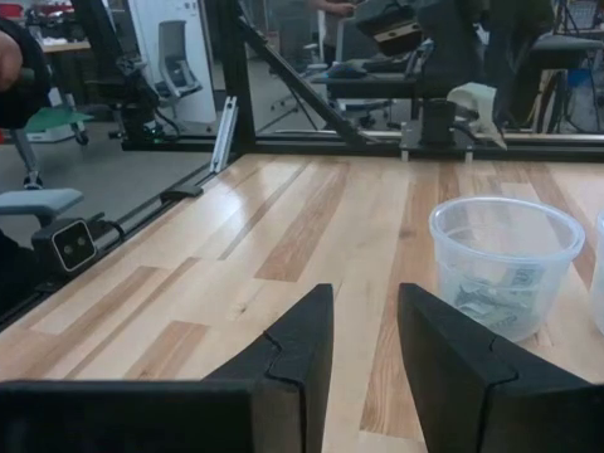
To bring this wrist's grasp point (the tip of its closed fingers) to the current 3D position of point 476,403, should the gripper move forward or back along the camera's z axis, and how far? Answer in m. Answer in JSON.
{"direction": "back", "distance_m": 0.047}

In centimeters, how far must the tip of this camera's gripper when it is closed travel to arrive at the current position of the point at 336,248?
34.6

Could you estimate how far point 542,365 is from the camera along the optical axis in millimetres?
62

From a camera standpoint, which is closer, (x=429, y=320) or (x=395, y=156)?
(x=429, y=320)

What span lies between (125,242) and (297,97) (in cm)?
44.5

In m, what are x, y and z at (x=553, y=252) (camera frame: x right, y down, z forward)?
(0.192, 0.020, 0.300)

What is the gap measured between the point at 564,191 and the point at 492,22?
38.7 cm

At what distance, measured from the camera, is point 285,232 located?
49.7 centimetres

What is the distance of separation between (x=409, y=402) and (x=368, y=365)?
42mm

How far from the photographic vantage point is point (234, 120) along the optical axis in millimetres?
750

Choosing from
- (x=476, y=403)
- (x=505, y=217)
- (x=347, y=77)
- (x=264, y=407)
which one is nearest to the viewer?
(x=264, y=407)

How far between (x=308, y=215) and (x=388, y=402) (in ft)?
0.984

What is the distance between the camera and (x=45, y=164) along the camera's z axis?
123.75 inches

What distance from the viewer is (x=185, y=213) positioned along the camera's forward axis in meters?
0.571

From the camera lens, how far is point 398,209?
528 mm

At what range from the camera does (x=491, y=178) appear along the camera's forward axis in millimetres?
608

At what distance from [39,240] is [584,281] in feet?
1.708

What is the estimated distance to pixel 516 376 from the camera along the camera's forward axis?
5.8 cm

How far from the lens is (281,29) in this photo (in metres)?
3.666

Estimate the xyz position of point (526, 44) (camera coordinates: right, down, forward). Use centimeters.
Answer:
(14.9, -12.1, 26.3)

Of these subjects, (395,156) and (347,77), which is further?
(347,77)

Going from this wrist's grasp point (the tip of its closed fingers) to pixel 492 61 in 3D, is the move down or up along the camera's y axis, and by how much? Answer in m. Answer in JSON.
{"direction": "up", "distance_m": 0.124}

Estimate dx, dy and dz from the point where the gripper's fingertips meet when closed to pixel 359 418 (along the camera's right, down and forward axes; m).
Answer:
(0.020, 0.104, 0.151)

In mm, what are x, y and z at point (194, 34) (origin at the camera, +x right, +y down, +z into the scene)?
(-893, -1601, 3471)

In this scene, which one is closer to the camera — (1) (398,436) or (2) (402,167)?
(1) (398,436)

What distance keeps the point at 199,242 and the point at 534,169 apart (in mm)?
520

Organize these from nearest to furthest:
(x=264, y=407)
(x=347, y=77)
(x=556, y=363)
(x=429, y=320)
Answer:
(x=264, y=407) < (x=429, y=320) < (x=556, y=363) < (x=347, y=77)
